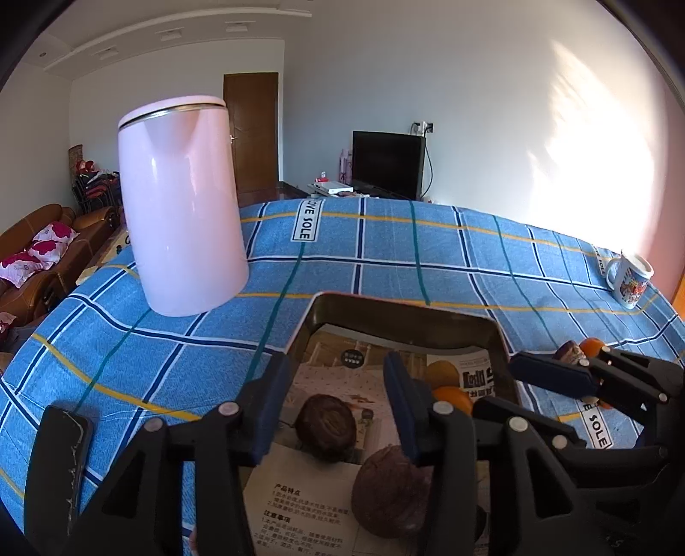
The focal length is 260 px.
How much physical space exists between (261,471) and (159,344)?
0.512 feet

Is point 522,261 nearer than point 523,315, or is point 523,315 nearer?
point 523,315

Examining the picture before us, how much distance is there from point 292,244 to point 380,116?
6.486 ft

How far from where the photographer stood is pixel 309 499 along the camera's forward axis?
112 mm

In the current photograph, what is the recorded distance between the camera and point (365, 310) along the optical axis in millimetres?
208

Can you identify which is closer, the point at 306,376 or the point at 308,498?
the point at 308,498

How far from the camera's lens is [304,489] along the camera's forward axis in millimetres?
117

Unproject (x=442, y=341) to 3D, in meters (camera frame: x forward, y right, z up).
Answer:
(0.205, 0.090, -0.041)

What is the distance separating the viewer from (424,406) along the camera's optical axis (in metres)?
0.077

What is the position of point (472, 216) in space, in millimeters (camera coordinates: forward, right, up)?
(374, 225, 125)

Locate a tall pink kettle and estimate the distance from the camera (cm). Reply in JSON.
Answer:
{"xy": [182, 201], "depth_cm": 19.3}

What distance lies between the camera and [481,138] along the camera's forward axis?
3.596ft

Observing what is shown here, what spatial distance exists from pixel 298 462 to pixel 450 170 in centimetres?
167.3

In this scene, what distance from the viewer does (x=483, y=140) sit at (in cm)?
109.2

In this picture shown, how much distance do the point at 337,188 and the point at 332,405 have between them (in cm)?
211.7

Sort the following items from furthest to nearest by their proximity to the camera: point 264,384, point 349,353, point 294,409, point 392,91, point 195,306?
1. point 392,91
2. point 195,306
3. point 349,353
4. point 294,409
5. point 264,384

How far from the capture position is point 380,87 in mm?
1599

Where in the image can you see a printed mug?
(629, 280)

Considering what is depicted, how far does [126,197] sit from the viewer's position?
6.96 inches

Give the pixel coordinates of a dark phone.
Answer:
(58,462)
